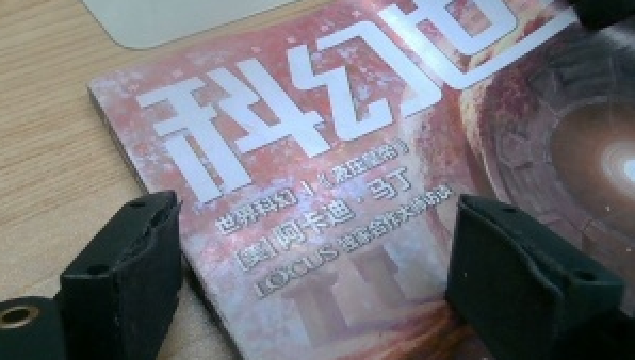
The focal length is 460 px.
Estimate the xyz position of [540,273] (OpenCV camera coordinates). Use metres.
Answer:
(0.032, 0.014, 0.069)

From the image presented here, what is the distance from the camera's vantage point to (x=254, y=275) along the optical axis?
10.0 cm

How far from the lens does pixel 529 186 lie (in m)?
0.133

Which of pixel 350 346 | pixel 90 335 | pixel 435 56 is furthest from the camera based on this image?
pixel 435 56

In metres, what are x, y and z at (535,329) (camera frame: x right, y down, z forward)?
(0.031, 0.021, 0.069)

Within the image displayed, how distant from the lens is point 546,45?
0.161 m

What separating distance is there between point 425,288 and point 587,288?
0.150 feet

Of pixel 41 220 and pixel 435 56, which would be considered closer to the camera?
pixel 41 220

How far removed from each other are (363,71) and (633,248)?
3.45 inches

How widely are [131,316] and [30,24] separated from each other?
0.123m

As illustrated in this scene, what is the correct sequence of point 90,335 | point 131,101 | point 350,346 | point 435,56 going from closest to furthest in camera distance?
point 90,335 < point 350,346 < point 131,101 < point 435,56

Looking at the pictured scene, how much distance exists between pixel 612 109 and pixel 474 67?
0.042 metres

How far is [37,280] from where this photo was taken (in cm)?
9.5

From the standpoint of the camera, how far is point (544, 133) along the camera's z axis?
0.145m

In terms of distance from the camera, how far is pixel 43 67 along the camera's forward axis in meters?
0.134

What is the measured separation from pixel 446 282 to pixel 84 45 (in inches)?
5.04

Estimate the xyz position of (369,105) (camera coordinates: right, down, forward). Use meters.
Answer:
(0.015, -0.022, 0.140)

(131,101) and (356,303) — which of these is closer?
(356,303)

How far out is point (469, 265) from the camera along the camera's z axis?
0.086 metres

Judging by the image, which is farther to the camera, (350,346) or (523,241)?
(350,346)

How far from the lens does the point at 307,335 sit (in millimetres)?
95

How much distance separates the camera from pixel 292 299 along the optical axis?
99mm

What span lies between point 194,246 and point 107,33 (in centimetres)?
8.9
